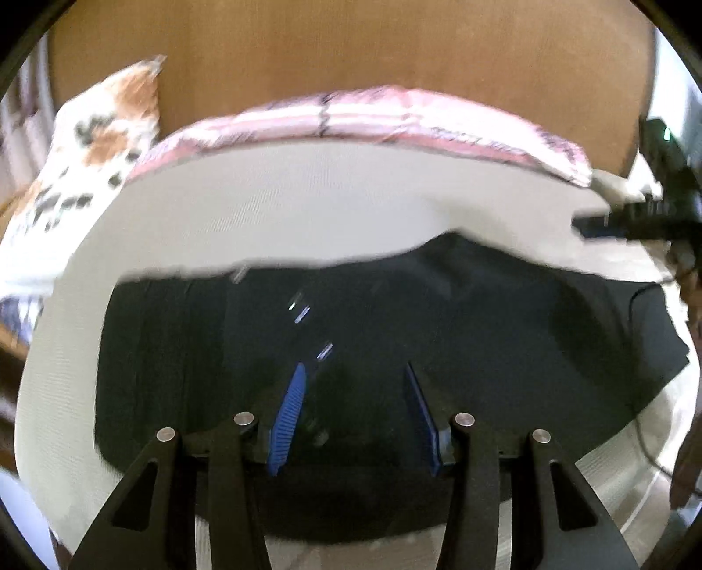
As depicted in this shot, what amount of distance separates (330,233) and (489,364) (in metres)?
0.191

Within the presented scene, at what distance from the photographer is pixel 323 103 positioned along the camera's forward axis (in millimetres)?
373

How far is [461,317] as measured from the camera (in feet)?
0.669

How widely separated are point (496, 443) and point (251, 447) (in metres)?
0.070

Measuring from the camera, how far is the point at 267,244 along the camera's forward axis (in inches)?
10.11

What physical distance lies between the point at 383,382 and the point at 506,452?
0.108 metres

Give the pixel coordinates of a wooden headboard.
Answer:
[351,48]

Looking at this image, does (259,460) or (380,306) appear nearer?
(259,460)

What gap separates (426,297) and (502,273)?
0.087 m

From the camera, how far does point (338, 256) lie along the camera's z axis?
24.9 cm

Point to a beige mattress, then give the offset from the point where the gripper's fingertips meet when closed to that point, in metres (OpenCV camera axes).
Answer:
(306,210), offset (-0.051, -0.132, 0.161)

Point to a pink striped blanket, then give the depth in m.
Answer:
[373,118], 0.383 m

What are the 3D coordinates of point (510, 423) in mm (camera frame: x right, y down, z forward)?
(113, 90, 153)

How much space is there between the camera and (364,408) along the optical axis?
155mm

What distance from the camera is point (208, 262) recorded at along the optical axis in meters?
0.240

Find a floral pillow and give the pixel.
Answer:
(88, 145)

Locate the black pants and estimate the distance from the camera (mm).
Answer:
(395,333), 190 mm

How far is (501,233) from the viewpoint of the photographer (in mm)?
295

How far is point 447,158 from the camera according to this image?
1.370 ft

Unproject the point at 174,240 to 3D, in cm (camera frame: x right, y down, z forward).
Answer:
(-20.4, -6.4, 25.8)

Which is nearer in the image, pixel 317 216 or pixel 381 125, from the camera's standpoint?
pixel 317 216

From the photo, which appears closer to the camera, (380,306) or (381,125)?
(380,306)
